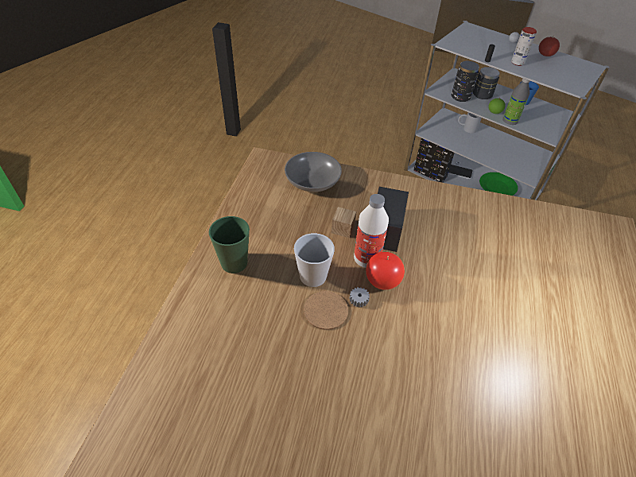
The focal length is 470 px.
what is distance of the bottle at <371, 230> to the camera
97.5 cm.
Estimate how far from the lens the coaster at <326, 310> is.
98.1 cm.
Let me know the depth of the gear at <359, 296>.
99.1 cm.
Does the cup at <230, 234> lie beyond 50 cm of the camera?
Yes.
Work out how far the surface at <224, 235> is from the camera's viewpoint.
103.5 cm.
